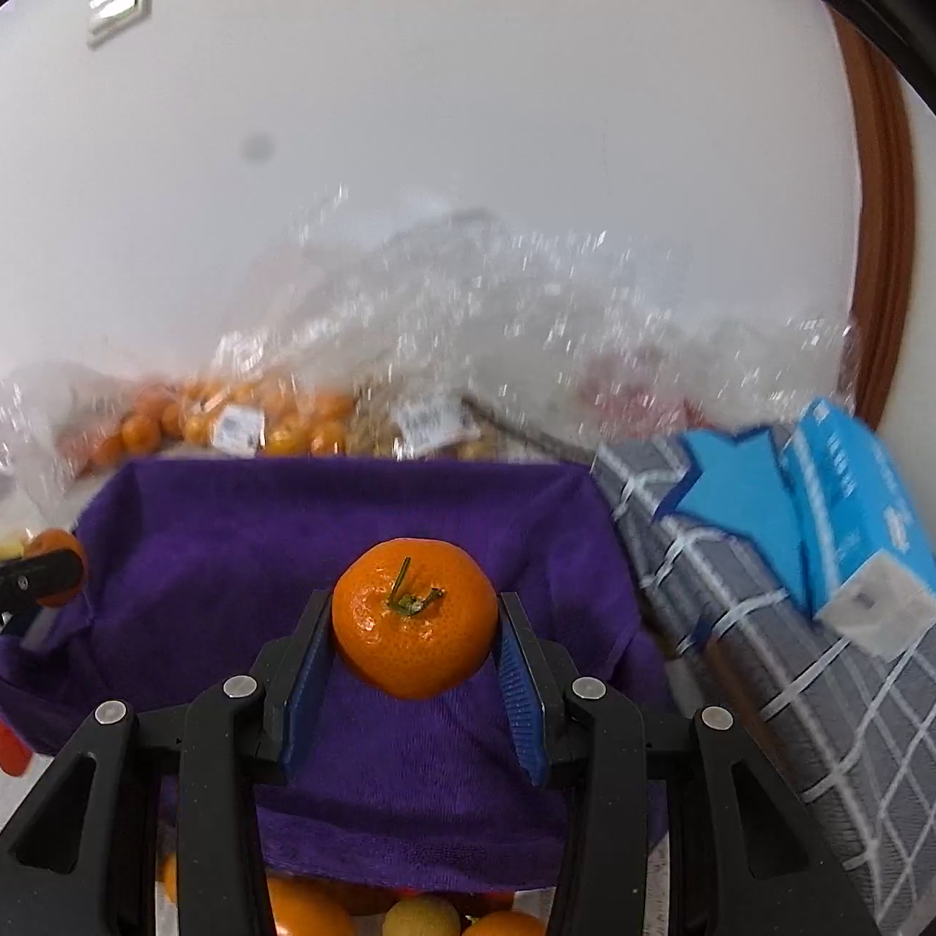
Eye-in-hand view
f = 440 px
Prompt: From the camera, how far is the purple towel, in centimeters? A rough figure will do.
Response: About 25 cm from the camera.

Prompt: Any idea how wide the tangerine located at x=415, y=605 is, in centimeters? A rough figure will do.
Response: About 4 cm, judging by the image.

